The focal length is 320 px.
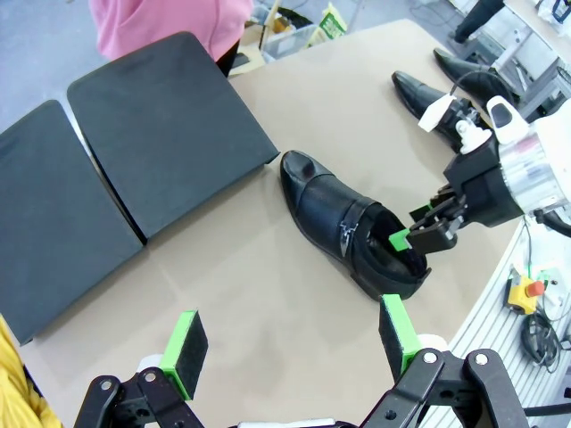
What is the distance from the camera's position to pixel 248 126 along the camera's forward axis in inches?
17.20

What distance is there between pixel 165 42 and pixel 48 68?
5.894 ft

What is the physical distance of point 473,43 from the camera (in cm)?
205.2

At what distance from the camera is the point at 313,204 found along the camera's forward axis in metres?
0.443

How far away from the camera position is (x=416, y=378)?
0.082 metres

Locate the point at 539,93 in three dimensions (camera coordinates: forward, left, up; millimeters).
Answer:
(1432, -1543, 770)

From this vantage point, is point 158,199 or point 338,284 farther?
point 338,284

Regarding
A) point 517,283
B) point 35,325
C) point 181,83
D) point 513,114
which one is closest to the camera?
point 513,114

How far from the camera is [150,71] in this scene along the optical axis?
1.293 ft

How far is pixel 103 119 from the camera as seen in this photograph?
361 mm

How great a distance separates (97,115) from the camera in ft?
1.174

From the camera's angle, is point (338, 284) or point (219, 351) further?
point (338, 284)

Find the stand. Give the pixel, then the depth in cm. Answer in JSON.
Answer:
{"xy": [170, 134], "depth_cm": 39.5}

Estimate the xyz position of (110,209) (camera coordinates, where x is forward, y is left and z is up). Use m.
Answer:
(0.350, 0.212, 0.012)

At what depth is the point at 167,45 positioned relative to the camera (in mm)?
408

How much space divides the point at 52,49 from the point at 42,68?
18.4 cm

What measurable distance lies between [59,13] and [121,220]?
2547mm

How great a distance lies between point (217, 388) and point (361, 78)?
2.073 feet
